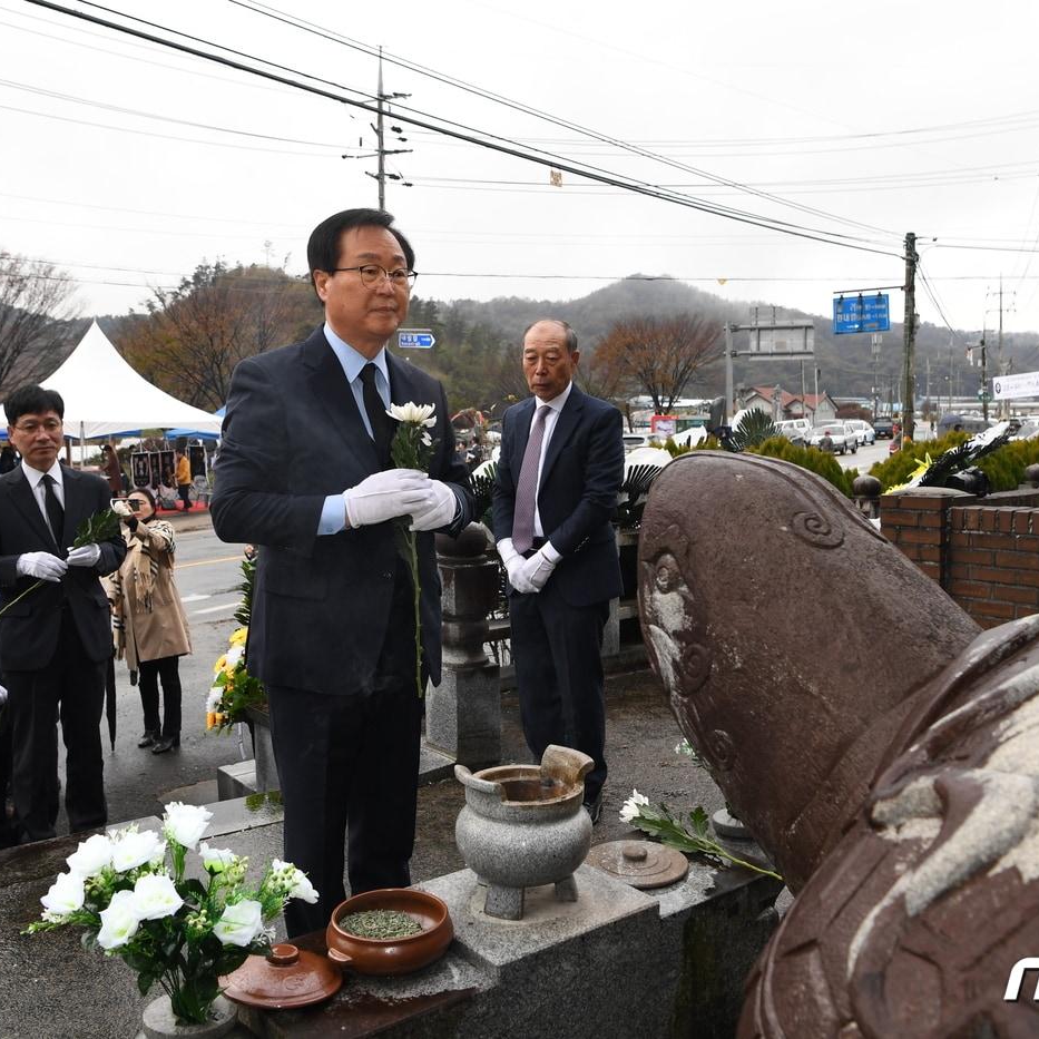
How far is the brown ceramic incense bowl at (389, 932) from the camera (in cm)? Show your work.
Opposite edges: (325, 932), (454, 932)
Actual size ≈ 29.0 cm
Size in pixels = 454 − 325 = 129 px
Focal length ≈ 1040 px
Distance from the camera = focal length × actual size ÷ size in pixels = 1040 × 29.0 ÷ 129 = 233.8 cm
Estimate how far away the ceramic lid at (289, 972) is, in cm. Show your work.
Opposite edges: (221, 981), (342, 975)
Actual size ≈ 26.9 cm
Size in pixels = √((342 − 221)² + (981 − 975)²) = 121 px
Distance from the camera = focal length × actual size ÷ size in pixels = 1040 × 26.9 ÷ 121 = 231.2 cm
